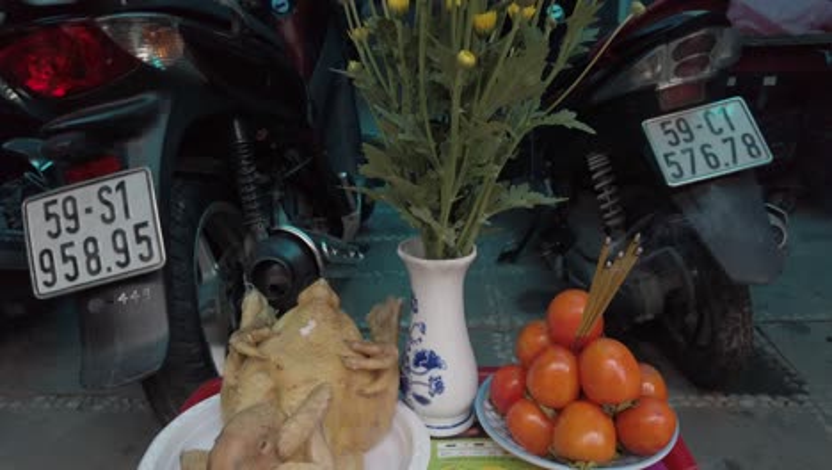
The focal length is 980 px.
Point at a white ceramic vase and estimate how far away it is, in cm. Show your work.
Pixel: (438, 342)
Endpoints: (420, 239), (445, 435)
Span in pixels = √((445 - 420)² + (435 - 239)²) = 198 px
Actual span ≈ 23.7 cm
Distance from the camera = focal length × actual span / span in pixels = 980 × 23.7 / 198 = 117.3 cm
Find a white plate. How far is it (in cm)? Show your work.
Pixel: (706, 141)
Endpoints: (651, 146), (763, 137)
Span in pixels = √((763 - 651)² + (146 - 137)²) = 112 px
Actual span ≈ 18.5 cm
Distance from the camera = focal length × actual span / span in pixels = 980 × 18.5 / 112 = 161.9 cm
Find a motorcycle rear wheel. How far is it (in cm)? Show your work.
Pixel: (198, 289)
Endpoints: (171, 419), (214, 184)
Span in pixels = √((214 - 171)² + (419 - 184)²) = 239 px
Actual span ≈ 39.0 cm
Distance from the camera = focal length × actual span / span in pixels = 980 × 39.0 / 239 = 159.9 cm
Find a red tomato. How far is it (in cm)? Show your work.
Pixel: (584, 433)
Endpoints: (555, 421), (614, 449)
Span in pixels = √((614 - 555)² + (449 - 421)²) = 65 px
Actual span ≈ 7.1 cm
Distance from the camera = focal length × actual span / span in pixels = 980 × 7.1 / 65 = 107.0 cm
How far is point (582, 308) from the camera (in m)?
1.139
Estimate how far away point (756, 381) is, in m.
1.895
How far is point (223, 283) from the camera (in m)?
1.774
